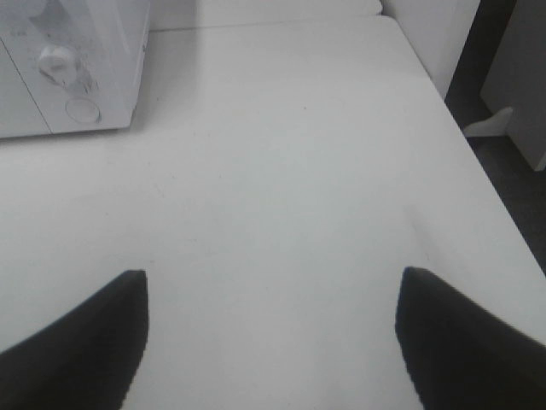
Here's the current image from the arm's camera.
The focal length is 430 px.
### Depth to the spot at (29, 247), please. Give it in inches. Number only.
16.6

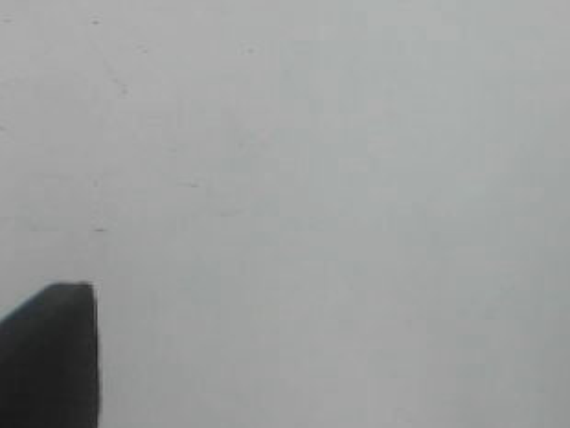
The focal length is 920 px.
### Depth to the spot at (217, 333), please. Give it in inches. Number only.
15.0

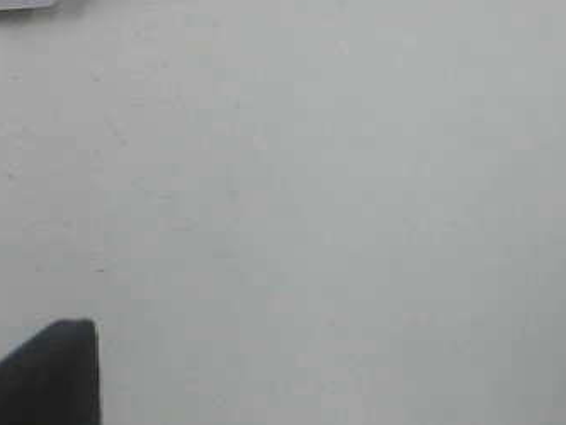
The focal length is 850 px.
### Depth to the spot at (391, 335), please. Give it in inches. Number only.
14.9

